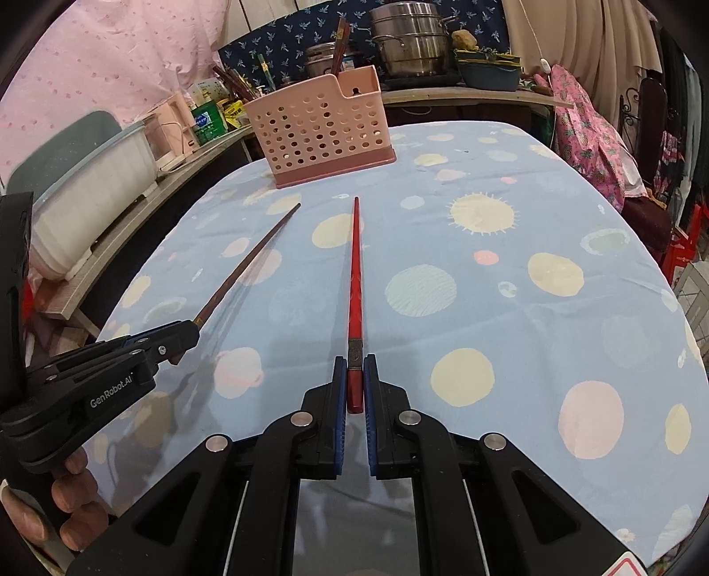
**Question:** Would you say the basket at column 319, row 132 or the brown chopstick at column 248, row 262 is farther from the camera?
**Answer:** the basket

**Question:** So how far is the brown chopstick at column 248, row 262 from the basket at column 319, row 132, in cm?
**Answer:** Somewhere around 20.8 cm.

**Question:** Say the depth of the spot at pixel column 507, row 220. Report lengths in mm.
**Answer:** 212 mm, roughly.

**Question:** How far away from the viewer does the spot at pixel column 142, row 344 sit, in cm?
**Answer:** Maybe 11.5 cm.

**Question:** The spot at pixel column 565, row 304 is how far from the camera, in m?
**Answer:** I'd say 0.144 m.

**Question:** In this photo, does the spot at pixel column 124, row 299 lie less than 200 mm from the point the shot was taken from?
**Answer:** no

